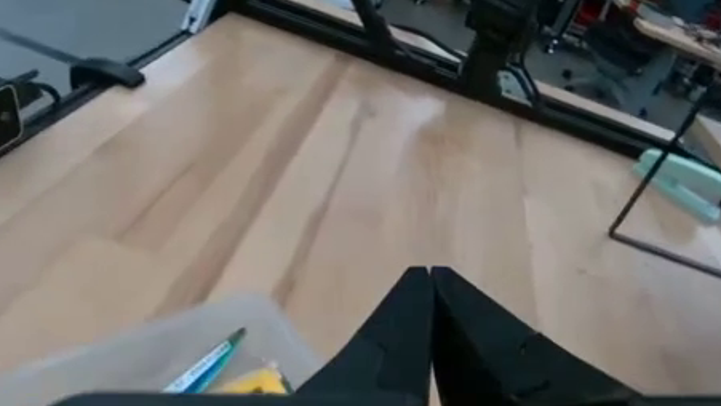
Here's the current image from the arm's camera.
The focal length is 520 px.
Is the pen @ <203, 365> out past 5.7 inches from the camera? Yep
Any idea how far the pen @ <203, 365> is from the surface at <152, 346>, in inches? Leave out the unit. 1.1
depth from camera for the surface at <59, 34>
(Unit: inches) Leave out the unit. 83.1
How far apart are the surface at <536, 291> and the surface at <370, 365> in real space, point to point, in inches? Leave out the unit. 15.5
